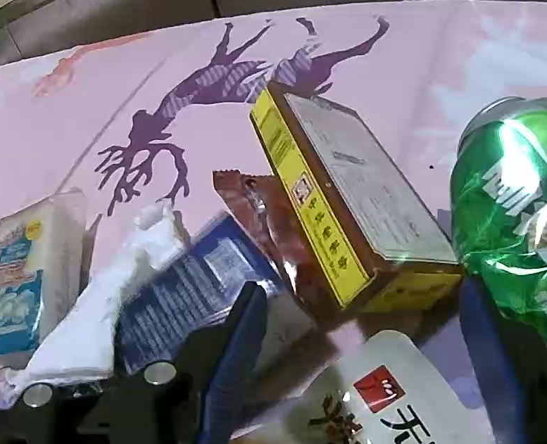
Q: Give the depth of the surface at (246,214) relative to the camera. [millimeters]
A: about 179 millimeters
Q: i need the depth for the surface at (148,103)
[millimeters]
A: about 345 millimeters
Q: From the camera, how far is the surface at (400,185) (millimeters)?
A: about 179 millimeters
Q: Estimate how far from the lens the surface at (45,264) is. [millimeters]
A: about 217 millimeters
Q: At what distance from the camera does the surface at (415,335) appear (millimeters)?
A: about 167 millimeters
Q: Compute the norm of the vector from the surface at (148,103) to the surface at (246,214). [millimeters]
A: about 214 millimeters
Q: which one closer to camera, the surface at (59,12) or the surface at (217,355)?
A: the surface at (217,355)
